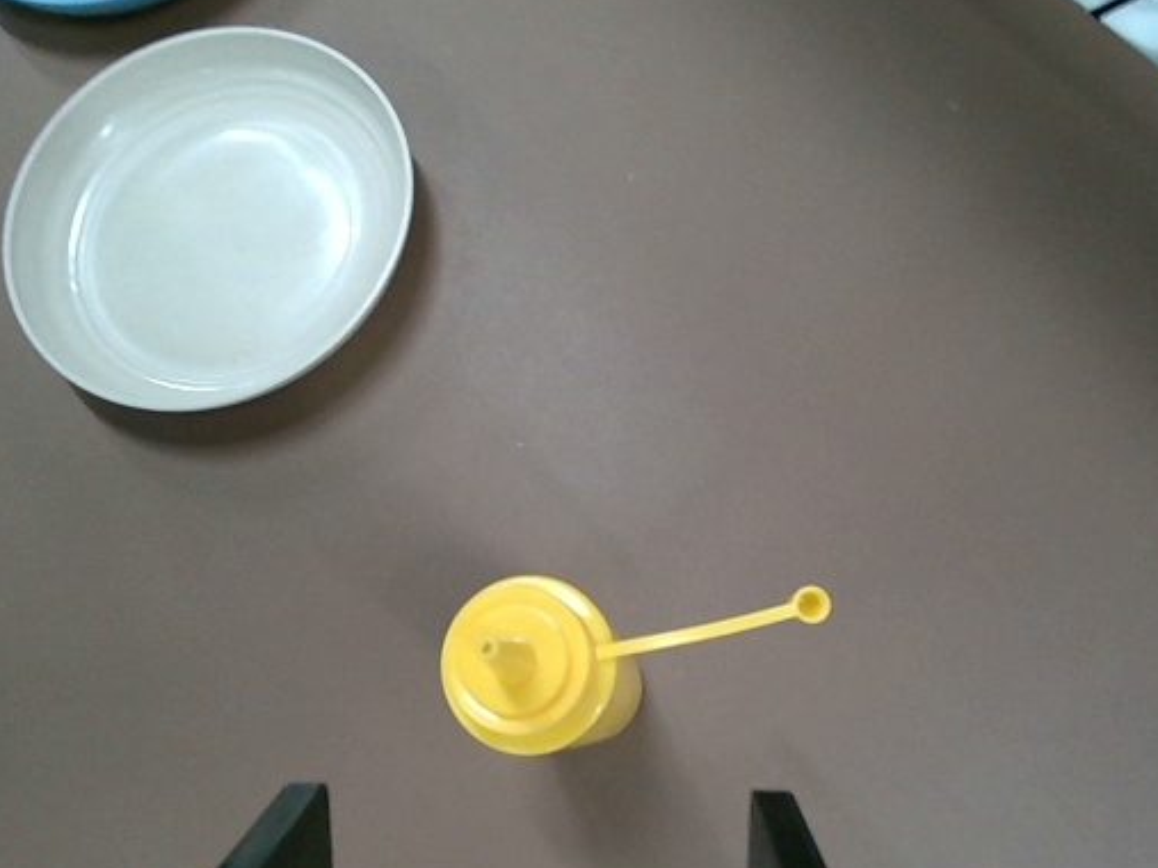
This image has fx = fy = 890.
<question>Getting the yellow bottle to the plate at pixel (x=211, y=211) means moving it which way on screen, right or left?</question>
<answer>Left.</answer>
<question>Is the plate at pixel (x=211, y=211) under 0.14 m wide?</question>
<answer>No.</answer>
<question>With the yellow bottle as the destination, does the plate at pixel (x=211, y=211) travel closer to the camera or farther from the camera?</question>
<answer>Closer.</answer>
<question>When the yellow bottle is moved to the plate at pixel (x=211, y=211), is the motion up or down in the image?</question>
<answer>Up.</answer>
